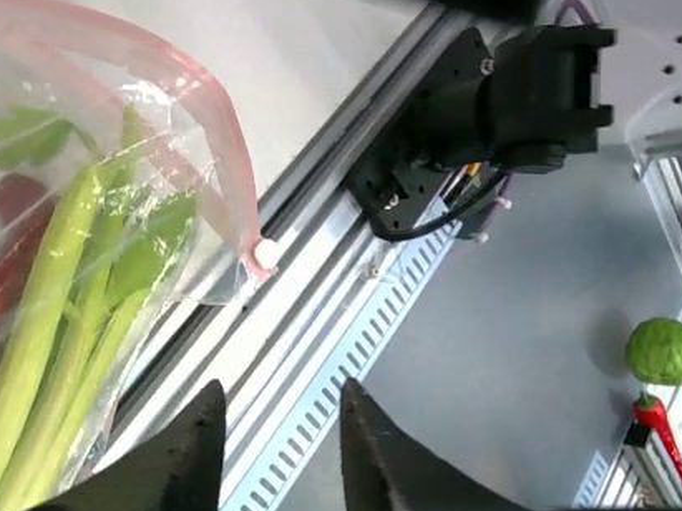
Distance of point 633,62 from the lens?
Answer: 0.397 m
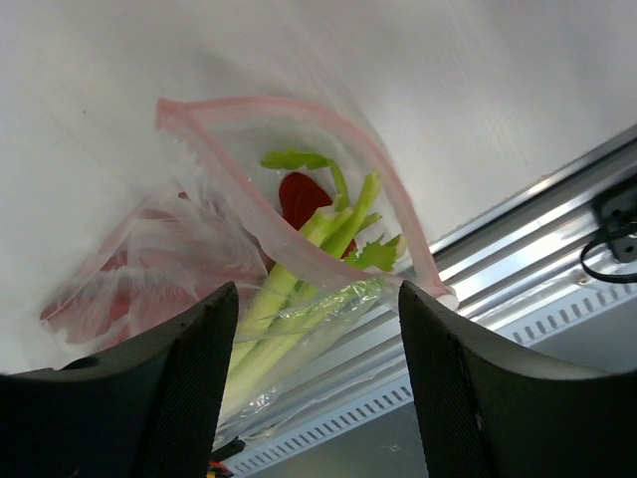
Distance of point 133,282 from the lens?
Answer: 0.323 m
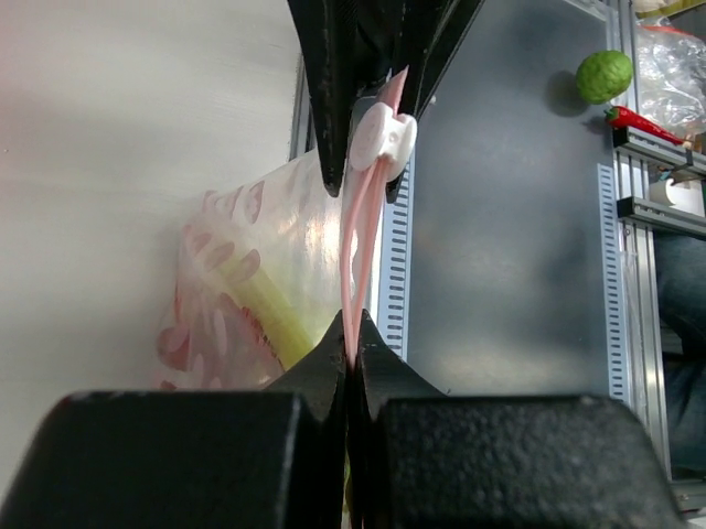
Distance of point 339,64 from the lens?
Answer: 0.116 m
